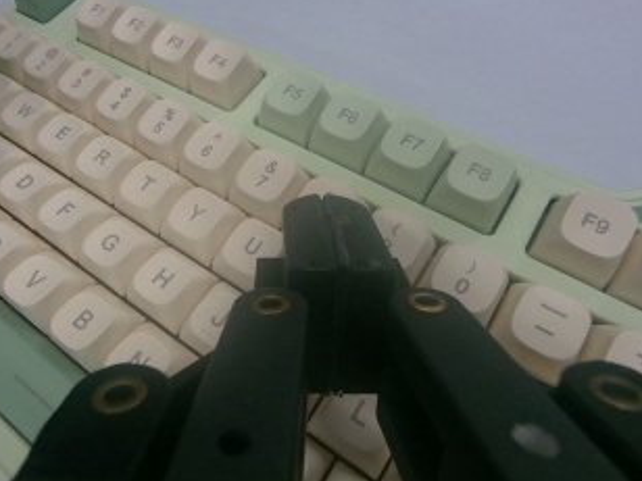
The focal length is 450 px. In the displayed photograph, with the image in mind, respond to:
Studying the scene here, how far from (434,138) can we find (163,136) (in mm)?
76

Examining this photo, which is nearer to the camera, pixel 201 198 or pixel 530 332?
pixel 530 332

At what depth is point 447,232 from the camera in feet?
0.39

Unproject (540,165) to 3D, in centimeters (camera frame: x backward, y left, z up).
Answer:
(-12.7, -6.0, 2.0)

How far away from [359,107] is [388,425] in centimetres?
8.5

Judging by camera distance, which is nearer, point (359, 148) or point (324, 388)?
point (324, 388)

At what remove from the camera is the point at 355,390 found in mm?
83

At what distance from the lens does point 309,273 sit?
0.08m

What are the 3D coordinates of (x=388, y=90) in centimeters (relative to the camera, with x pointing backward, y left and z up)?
(-18.9, -2.8, 6.2)

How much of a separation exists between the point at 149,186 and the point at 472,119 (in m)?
0.12

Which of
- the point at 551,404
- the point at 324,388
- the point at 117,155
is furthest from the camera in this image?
the point at 117,155

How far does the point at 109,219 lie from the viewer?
120 millimetres

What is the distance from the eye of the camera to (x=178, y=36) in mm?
146

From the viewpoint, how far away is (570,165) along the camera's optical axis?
16.8 centimetres

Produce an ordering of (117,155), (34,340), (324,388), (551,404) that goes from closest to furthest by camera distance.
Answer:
1. (551,404)
2. (324,388)
3. (34,340)
4. (117,155)

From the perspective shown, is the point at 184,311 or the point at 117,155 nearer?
the point at 184,311

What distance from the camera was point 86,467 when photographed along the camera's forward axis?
0.151ft

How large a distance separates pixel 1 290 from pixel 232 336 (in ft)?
0.28

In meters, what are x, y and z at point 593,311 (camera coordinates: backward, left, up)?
(-0.107, -0.061, -0.016)

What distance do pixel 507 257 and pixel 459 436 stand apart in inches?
2.82

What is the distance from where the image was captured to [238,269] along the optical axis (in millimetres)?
112

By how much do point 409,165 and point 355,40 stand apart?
11.2 centimetres

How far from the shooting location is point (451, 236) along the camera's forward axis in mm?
118
